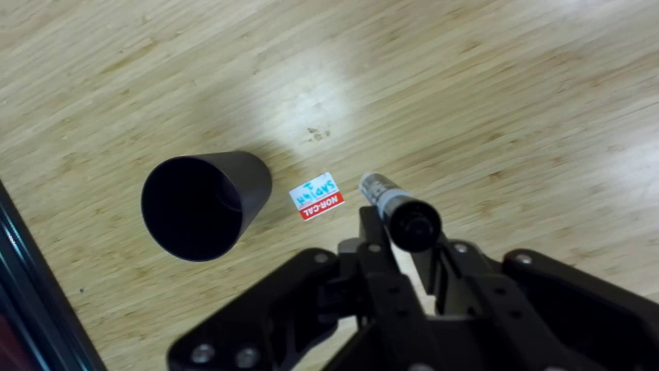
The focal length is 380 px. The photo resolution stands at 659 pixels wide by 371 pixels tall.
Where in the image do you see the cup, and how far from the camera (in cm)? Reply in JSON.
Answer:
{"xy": [257, 180], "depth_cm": 35.8}

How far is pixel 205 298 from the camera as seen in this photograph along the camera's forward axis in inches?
18.11

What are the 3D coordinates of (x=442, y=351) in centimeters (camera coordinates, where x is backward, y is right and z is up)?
(-8.5, 2.5, -3.7)

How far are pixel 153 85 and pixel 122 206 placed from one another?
14.8 cm

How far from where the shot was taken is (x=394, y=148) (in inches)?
15.21

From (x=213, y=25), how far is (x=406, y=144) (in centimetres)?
22.8

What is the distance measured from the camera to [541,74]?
0.348 m

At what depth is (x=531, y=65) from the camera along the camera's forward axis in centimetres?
34.8

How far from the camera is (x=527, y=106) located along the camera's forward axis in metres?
0.357

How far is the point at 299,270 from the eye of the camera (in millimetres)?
113

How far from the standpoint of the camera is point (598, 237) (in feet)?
1.237

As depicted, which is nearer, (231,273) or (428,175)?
(428,175)

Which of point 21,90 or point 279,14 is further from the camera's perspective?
point 21,90

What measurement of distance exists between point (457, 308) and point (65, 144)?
47.3 centimetres

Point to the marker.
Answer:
(383, 194)

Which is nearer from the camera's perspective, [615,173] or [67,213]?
[615,173]

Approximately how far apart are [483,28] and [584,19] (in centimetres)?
8.5

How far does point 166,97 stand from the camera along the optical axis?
1.326ft

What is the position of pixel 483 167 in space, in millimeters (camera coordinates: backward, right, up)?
(-379, 154, 20)
